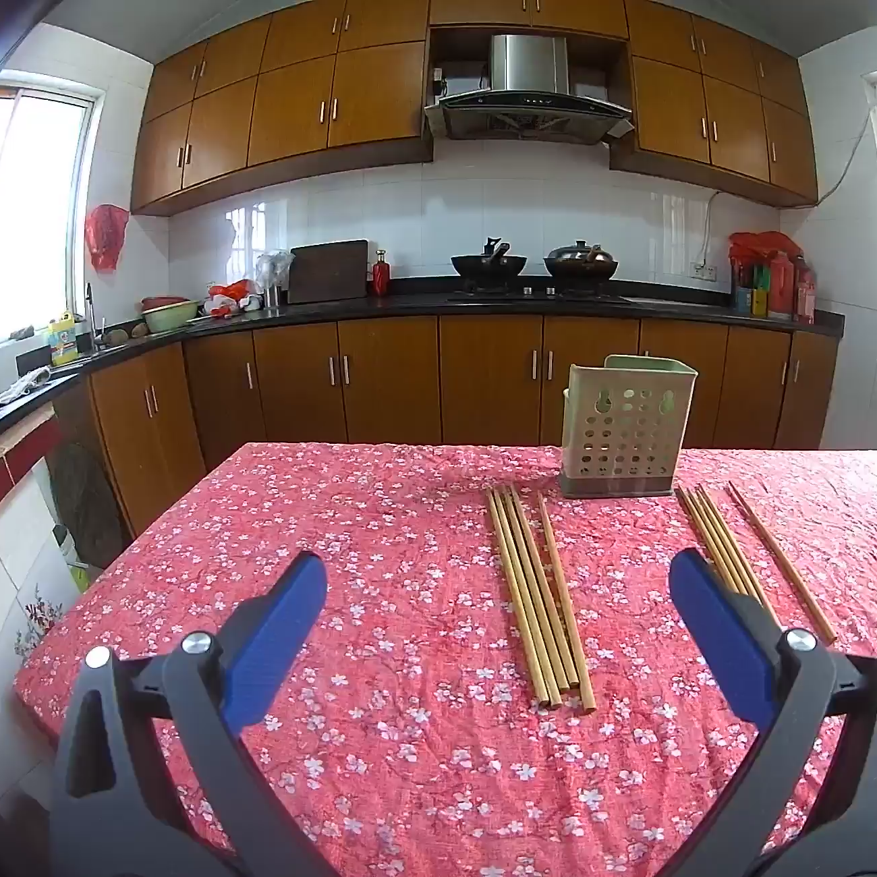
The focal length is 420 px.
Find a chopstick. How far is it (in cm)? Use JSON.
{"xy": [570, 677], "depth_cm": 22.3}
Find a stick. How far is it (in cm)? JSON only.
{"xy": [548, 531], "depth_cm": 37.6}
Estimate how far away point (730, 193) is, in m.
1.774
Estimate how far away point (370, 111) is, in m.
1.274
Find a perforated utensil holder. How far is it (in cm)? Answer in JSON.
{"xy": [627, 409], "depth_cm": 40.4}
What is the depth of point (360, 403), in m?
1.545
